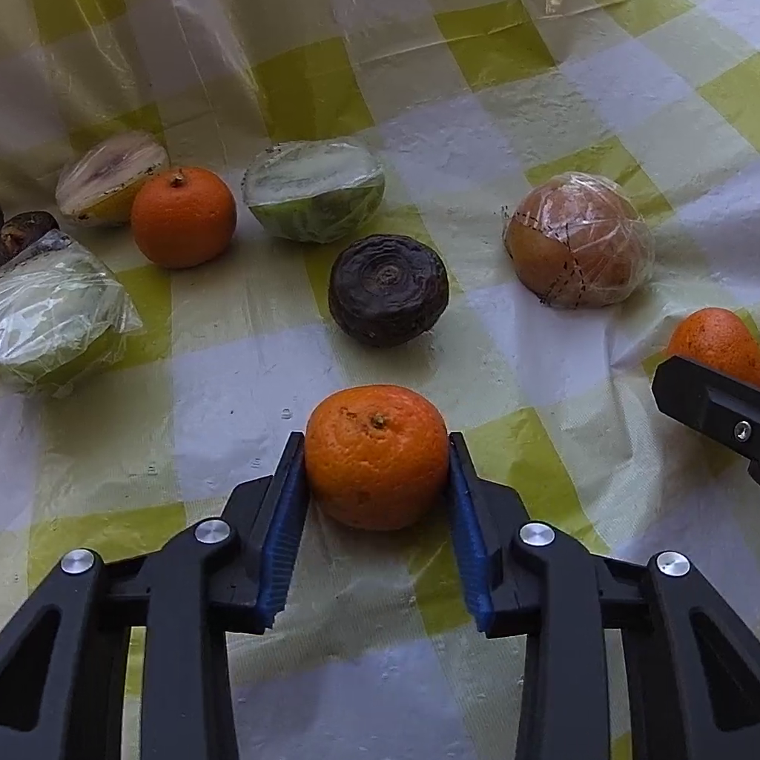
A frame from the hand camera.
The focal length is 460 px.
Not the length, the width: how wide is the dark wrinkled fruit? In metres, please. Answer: Approximately 0.040m
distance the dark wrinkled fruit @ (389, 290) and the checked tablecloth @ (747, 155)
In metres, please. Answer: Approximately 0.182m
